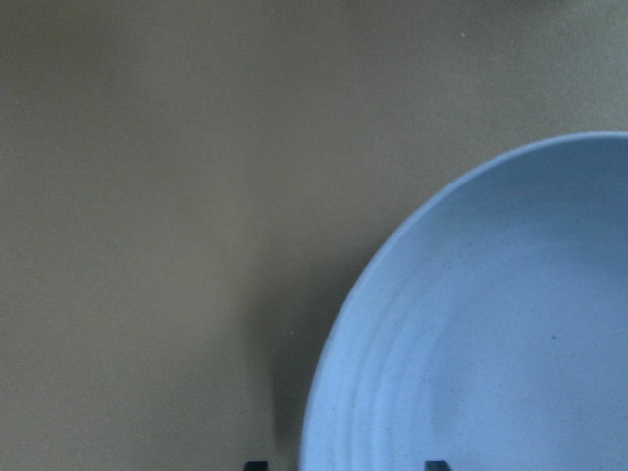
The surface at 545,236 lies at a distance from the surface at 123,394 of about 17.0 centimetres.
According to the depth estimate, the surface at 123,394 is 16.1 centimetres from the camera.
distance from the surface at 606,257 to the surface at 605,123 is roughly 5.7 centimetres
